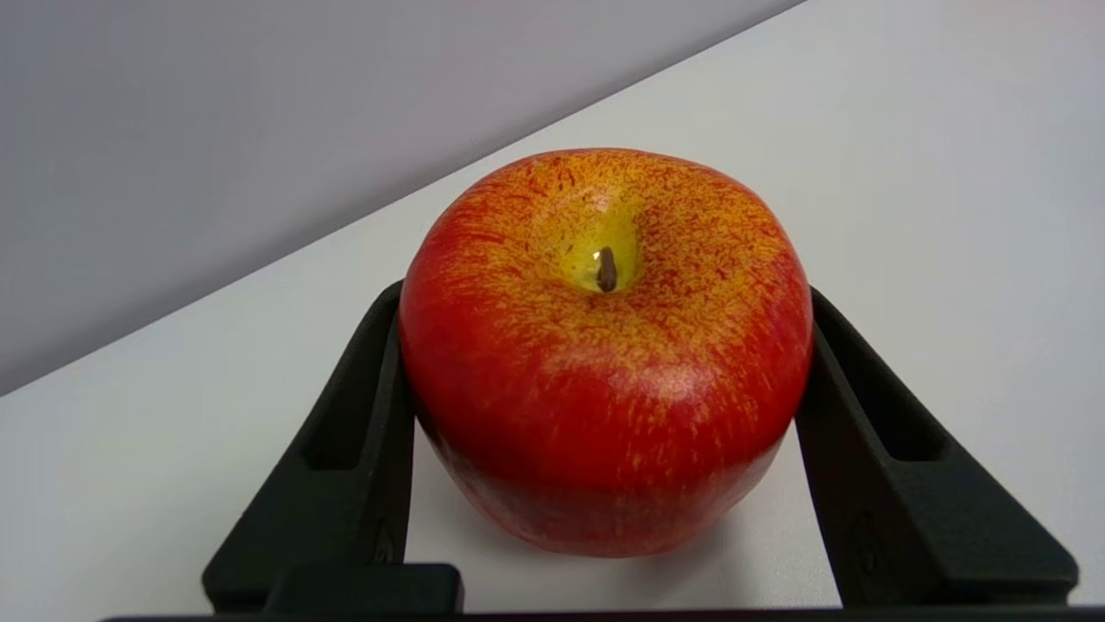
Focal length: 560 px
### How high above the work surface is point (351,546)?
Approx. 80 millimetres

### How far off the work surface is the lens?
Approx. 146 millimetres

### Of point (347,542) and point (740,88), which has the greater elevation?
Point (347,542)

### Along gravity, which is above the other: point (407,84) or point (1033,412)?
Point (407,84)

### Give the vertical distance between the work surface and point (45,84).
Approx. 78 millimetres

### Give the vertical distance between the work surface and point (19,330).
Approx. 17 millimetres

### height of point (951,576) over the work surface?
Approx. 76 millimetres

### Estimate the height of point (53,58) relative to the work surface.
Approx. 83 millimetres

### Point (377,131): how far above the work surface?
Approx. 30 millimetres

